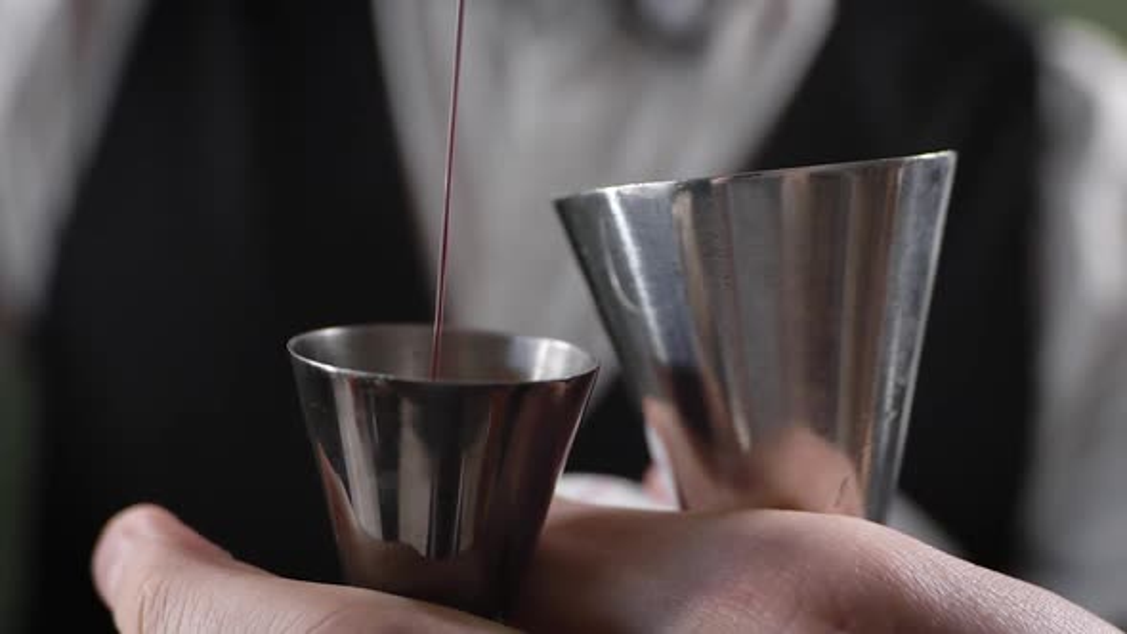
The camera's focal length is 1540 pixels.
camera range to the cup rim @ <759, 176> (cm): 19.0
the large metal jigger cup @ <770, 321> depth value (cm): 19.9
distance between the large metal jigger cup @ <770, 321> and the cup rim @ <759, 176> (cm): 2.0
